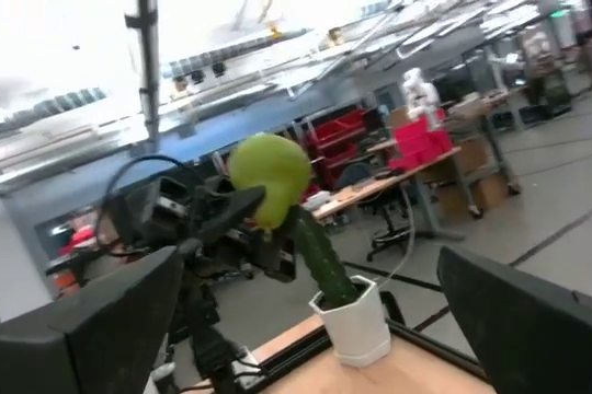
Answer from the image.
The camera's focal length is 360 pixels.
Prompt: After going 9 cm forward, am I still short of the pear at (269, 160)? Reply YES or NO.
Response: YES

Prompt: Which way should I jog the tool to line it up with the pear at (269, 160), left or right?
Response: Left, no doubt.

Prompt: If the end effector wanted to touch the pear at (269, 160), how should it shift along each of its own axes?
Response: The gripper should go 1.6 cm left, 2.5 cm down and 21.9 cm forward.

